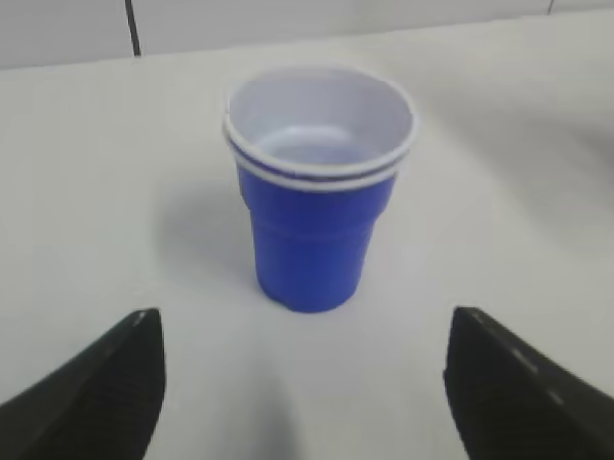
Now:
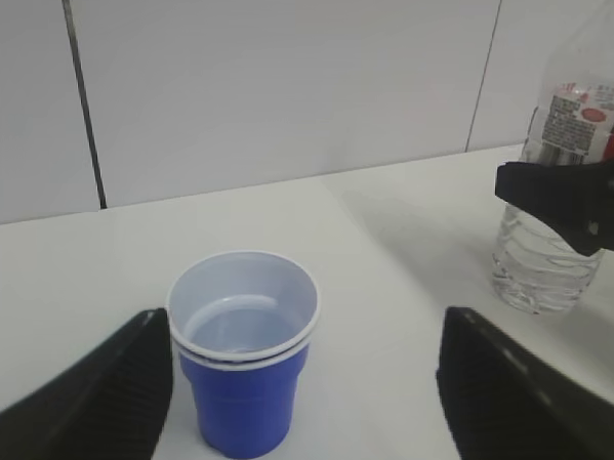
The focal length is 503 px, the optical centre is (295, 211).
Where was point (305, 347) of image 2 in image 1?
[392, 178]
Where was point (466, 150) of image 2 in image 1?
[550, 10]
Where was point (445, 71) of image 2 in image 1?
out of view
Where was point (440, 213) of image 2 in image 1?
[525, 76]
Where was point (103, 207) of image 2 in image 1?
[136, 54]
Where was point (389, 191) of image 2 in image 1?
[463, 51]
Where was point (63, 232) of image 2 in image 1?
[93, 78]
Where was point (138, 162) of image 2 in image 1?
[176, 0]
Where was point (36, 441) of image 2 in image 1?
on the gripper
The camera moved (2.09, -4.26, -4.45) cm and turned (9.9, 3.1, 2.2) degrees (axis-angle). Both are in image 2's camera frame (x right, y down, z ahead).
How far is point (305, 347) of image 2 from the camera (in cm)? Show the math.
Same point in image 1: (392, 178)
Lens distortion: small
Without the rotation = (392, 178) rotated by (-9.9, -3.1, -2.2) degrees = (365, 262)
Disparity in y = 262 - 347 = -85 px
Pixels from centre = 262 - 211 = 51 px
Depth = (focal length * move down - pixels from centre * move ahead) / disparity = (503 * (-4.26) - 51 * (-4.45)) / (-85) = (-2142.78 - (-226.95)) / (-85) = -1915.83 / (-85) = 22.5 cm
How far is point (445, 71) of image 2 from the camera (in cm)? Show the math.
Same point in image 1: out of view, so can't triangulate
Estimated depth: about 50.6 cm
